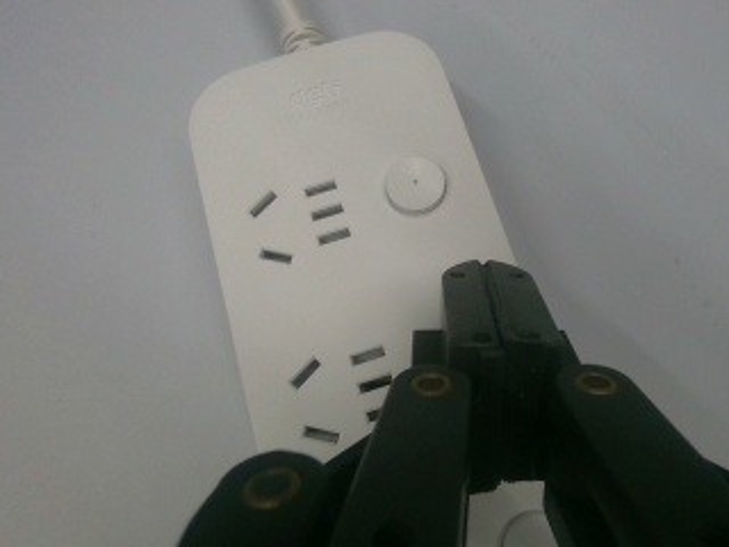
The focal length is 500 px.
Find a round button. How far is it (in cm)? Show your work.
Pixel: (415, 183)
Edges: (386, 185), (445, 185)
Apparent size = 445 - 386 = 59 px
Physical size ≈ 1.4 cm
Depth = focal length × physical size / apparent size = 500 × 1.4 / 59 = 11.9 cm
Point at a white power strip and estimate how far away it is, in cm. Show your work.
Pixel: (349, 206)
Edges: (223, 277), (494, 209)
Apparent size = √((494 - 223)² + (277 - 209)²) = 279 px
Physical size ≈ 6.5 cm
Depth = focal length × physical size / apparent size = 500 × 6.5 / 279 = 11.6 cm
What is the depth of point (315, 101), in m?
0.124
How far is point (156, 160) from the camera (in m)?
0.156
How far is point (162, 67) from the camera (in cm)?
16.4
